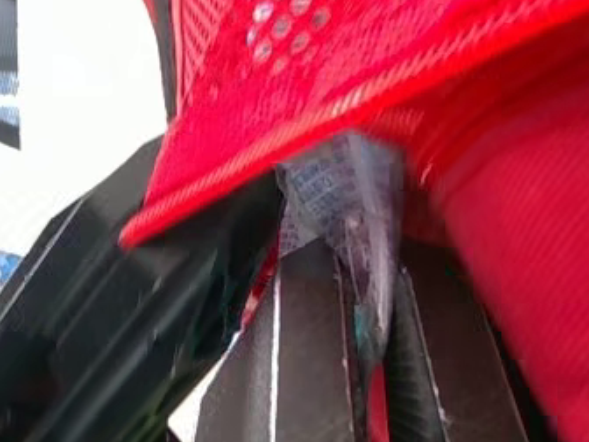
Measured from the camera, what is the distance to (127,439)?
10.2cm

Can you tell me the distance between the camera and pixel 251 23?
0.311 feet

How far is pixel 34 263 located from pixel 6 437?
2.6 cm

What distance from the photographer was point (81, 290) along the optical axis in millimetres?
96

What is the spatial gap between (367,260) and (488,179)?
0.019 metres

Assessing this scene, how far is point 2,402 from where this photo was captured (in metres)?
0.101

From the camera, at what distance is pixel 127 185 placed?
0.311 ft

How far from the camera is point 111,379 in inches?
3.69

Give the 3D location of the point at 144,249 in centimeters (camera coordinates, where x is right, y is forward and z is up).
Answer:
(-2.0, 9.2, -0.4)

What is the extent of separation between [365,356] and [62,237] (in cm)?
5.0

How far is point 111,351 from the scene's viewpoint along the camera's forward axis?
0.093 metres

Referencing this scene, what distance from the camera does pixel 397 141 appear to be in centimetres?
7.9

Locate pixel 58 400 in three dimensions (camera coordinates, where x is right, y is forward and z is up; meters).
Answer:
(-0.034, 0.098, -0.026)

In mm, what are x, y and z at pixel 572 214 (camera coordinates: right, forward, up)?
(23, 58, 1)

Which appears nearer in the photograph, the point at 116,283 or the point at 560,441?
the point at 560,441

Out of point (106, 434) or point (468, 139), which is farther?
point (106, 434)

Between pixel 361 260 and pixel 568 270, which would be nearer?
pixel 568 270

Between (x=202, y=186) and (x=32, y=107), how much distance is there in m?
0.493

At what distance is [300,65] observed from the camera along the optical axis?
83 mm
